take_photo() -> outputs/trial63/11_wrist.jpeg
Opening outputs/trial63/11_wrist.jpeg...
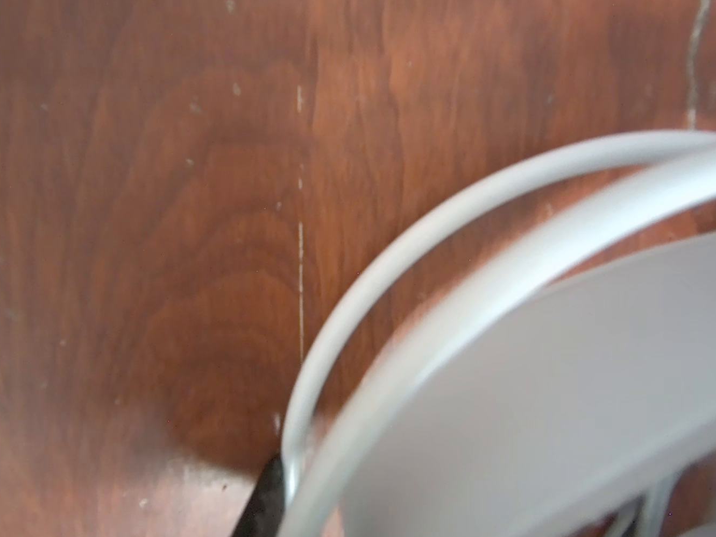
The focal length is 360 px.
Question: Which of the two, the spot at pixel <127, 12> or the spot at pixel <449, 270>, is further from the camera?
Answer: The spot at pixel <449, 270>

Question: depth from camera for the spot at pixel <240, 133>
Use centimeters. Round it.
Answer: Approximately 7 centimetres

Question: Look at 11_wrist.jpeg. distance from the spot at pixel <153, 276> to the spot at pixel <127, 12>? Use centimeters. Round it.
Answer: Approximately 5 centimetres

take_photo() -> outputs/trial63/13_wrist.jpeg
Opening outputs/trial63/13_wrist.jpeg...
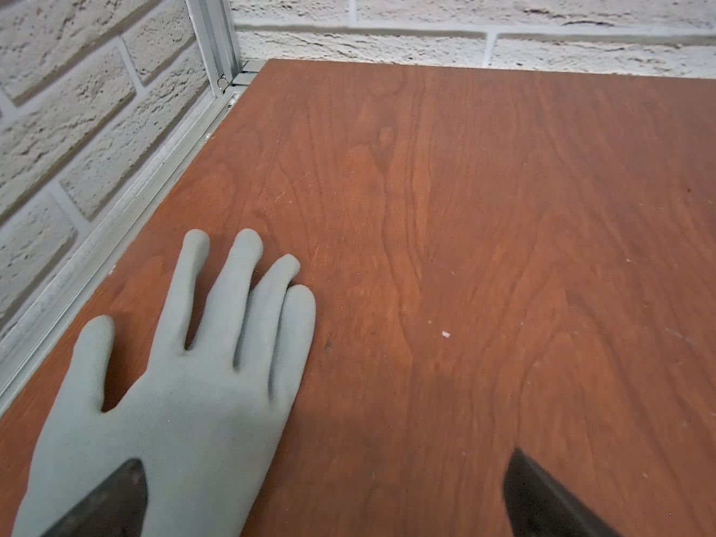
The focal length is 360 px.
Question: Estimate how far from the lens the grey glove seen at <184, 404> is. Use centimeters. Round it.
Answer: Approximately 15 centimetres

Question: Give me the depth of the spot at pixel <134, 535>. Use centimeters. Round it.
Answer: Approximately 9 centimetres

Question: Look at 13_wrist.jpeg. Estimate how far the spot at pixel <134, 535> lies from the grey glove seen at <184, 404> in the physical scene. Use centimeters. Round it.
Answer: Approximately 6 centimetres

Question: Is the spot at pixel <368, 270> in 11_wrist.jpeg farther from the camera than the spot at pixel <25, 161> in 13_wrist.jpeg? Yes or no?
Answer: No

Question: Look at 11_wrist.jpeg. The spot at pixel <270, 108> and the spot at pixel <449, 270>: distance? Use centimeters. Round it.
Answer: Approximately 5 centimetres

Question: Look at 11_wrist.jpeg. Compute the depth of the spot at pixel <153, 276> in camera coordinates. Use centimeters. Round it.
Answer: Approximately 7 centimetres

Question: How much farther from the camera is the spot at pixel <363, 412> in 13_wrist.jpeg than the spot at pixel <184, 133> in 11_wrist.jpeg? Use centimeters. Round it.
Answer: 10 centimetres

